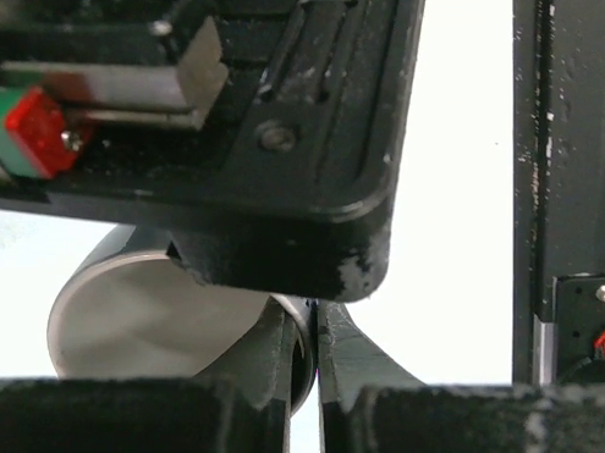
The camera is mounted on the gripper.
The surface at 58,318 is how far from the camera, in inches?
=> It's roughly 4.8 inches from the lens.
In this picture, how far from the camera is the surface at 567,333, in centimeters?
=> Its depth is about 40.3 centimeters.
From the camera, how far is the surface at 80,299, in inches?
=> About 5.0 inches.
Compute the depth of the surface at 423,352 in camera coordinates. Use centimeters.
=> It's roughly 43.0 centimeters from the lens.
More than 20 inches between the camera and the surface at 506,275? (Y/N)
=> N
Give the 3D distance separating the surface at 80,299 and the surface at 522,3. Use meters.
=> Roughly 0.371 meters.
